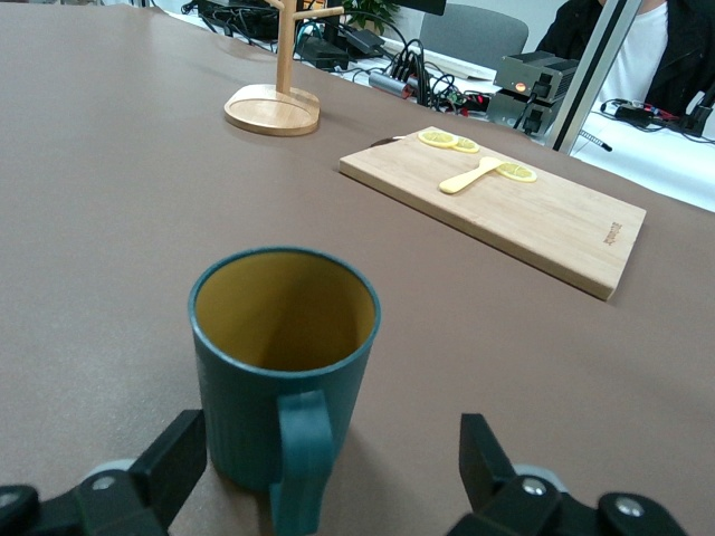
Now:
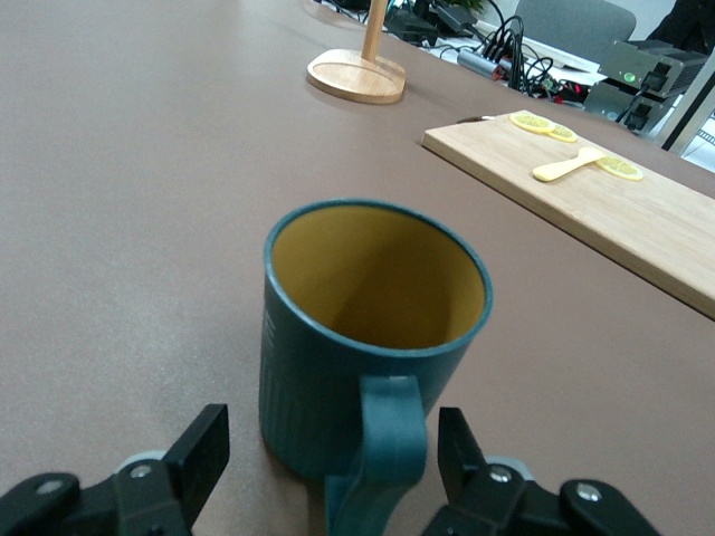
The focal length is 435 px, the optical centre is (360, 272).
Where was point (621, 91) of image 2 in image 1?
[515, 99]
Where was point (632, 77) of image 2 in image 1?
[523, 87]
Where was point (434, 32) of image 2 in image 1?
[344, 57]
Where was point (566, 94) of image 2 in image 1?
[470, 105]
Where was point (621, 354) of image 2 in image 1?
[522, 339]
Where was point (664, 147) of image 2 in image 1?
[554, 148]
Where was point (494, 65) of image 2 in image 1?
[402, 84]
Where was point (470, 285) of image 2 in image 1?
[367, 307]
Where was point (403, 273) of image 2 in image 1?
[316, 302]
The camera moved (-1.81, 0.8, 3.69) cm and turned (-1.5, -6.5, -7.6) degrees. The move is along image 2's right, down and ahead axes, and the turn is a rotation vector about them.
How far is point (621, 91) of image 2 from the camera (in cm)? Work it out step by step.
In image 1: (515, 99)
Lens distortion: small
Without the rotation = (515, 99) rotated by (1.5, 6.5, 7.6) degrees = (599, 103)
Parallax in x = 599 - 621 = -22 px
Pixels from centre = 599 - 360 = 239 px
Depth = (focal length * move right - pixels from centre * move ahead) / parallax = (435 * (-1.81) - 239 * 3.69) / (-22) = (-787.35 - 881.91) / (-22) = -1669.26 / (-22) = 75.9 cm
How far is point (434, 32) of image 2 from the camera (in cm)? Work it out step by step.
In image 1: (344, 57)
Lens distortion: small
Without the rotation = (344, 57) rotated by (1.5, 6.5, 7.6) degrees = (423, 44)
Parallax in y = 44 - 32 = 12 px
Pixels from centre = 44 - 272 = -228 px
Depth = (focal length * move down - pixels from centre * move ahead) / parallax = (435 * 0.8 - (-228) * 3.69) / 12 = (348 - (-841.32)) / 12 = 1189.32 / 12 = 99.1 cm
